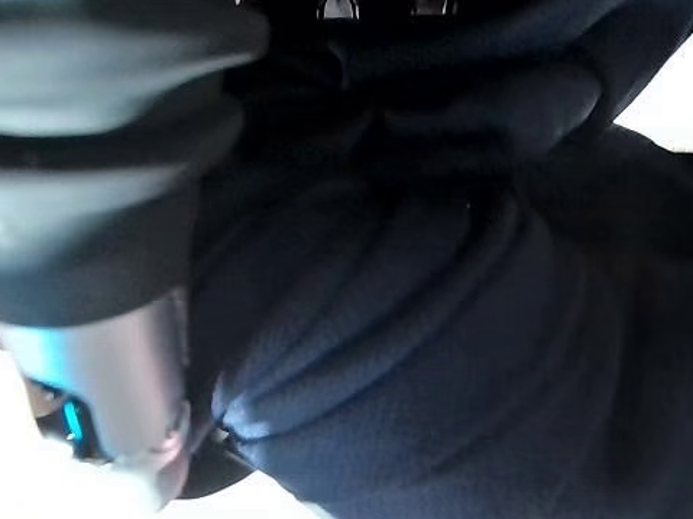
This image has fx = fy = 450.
[request] How far is pixel 132,386 located from pixel 101,142? Use inches. Return JSON.
[reply] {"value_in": 1.8}
[request] Q: distance between pixel 116,395 and pixel 161,233? Use inches. Return JSON.
[reply] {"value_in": 1.3}
[request] Need depth of pixel 101,142 from the camera. Use inches. Return JSON.
[reply] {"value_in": 2.4}
[request] Find the depth of pixel 180,104. Use inches. Return JSON.
[reply] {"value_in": 2.6}
[request] Could you estimate how far pixel 145,165 is from the camera? Use inches. Return JSON.
[reply] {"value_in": 2.4}
[request] Range to pixel 132,386? Use inches. Return JSON.
[reply] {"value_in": 3.2}
[request] Distance of pixel 161,233 from the lens? Use inches. Return JSON.
[reply] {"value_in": 2.8}
[request] Need depth of pixel 104,367 from the camera. Use inches. Return JSON.
[reply] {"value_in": 3.1}
